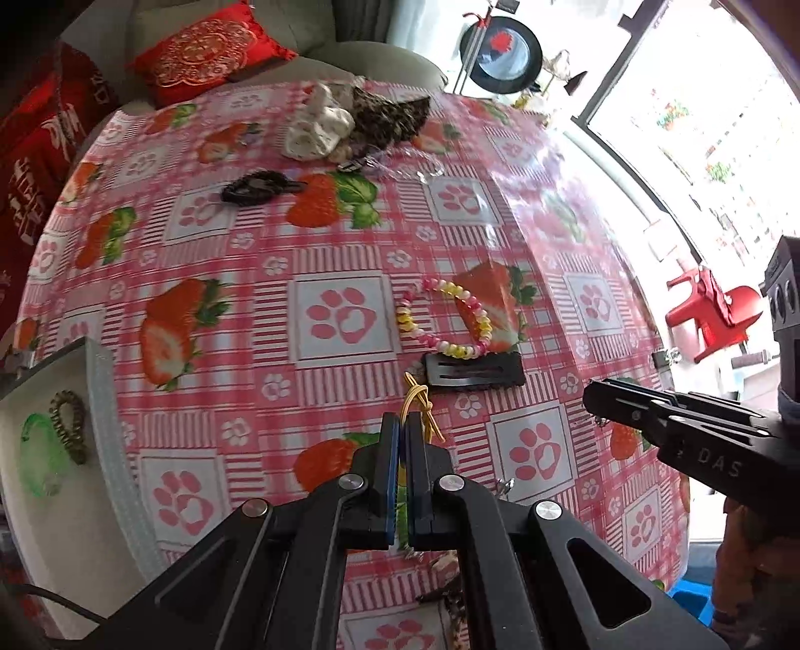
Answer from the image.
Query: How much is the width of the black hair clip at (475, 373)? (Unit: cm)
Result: 2.2 cm
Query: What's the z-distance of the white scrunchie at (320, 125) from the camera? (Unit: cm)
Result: 24.6 cm
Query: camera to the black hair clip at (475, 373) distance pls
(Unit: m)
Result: 0.214 m
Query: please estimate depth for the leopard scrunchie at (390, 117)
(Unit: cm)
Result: 27.7 cm
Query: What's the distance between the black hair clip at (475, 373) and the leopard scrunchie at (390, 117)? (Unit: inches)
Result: 11.3 in
